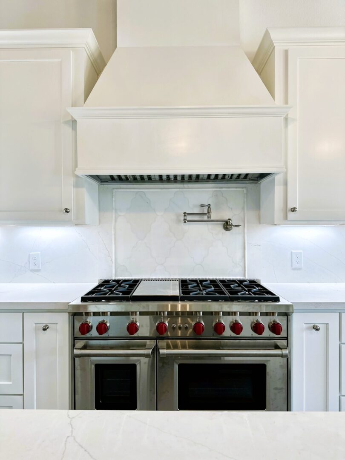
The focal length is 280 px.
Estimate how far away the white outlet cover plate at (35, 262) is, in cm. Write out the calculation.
Edge pixels: (34, 252), (35, 271)
Real span ~ 14.2 cm
Span in the image = sqrt((35 - 34)**2 + (271 - 252)**2) = 19 px
Distance from the camera = focal length * real span / span in the image = 280 * 14.2 / 19 = 209.3 cm
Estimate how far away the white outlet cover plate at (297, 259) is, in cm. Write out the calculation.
Edge pixels: (297, 250), (297, 269)
Real span ~ 14.5 cm
Span in the image = 269 - 250 = 19 px
Distance from the camera = focal length * real span / span in the image = 280 * 14.5 / 19 = 213.7 cm
